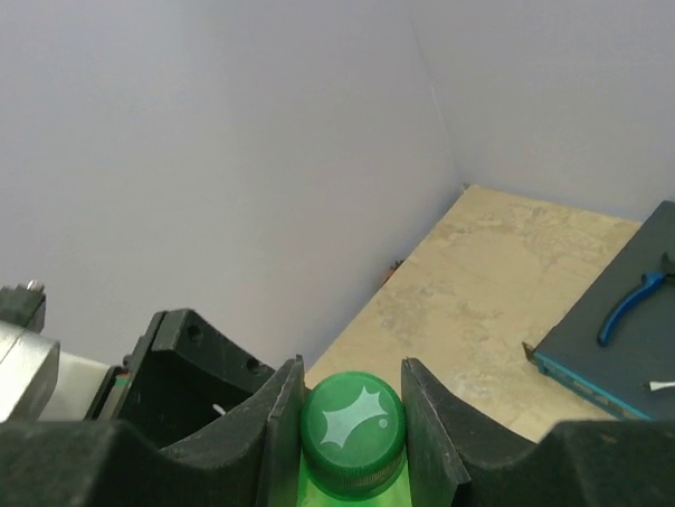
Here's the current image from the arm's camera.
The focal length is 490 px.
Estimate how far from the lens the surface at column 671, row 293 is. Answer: 532 mm.
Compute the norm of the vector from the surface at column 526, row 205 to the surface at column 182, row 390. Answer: 705 mm.
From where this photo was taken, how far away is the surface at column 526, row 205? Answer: 788 mm.
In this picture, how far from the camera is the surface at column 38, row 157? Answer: 492 mm.
